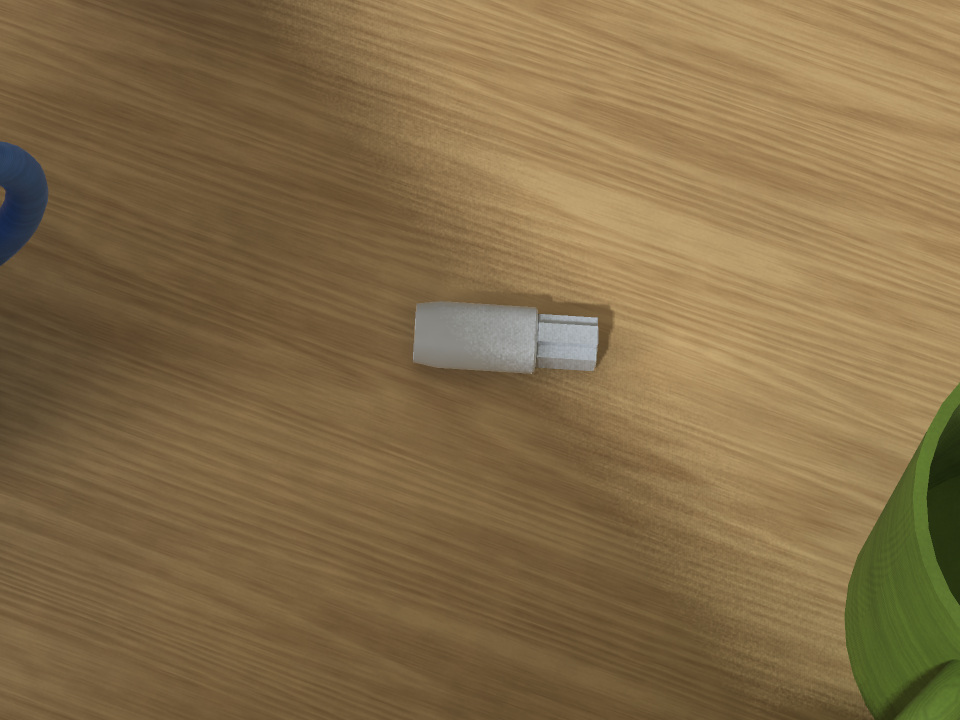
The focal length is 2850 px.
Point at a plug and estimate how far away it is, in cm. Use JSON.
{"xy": [502, 338], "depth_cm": 69.7}
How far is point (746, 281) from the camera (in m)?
0.720
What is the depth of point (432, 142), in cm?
73.0
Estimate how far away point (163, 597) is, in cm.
67.7
